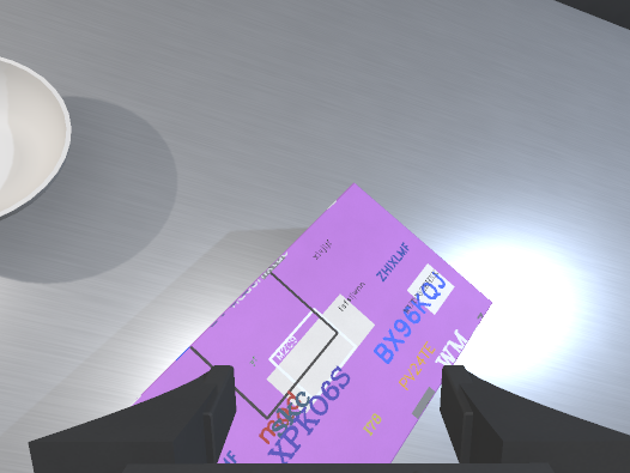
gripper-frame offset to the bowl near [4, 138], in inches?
left by 9.7 inches; up by 3.1 inches; forward by 7.8 inches
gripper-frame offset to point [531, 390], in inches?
right by 6.1 inches; down by 4.8 inches; forward by 7.2 inches
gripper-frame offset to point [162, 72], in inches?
left by 6.0 inches; up by 5.2 inches; forward by 10.7 inches
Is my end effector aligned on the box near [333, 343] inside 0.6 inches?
no
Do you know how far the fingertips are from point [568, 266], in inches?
13.4 inches
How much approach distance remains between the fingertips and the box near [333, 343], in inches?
3.8 inches
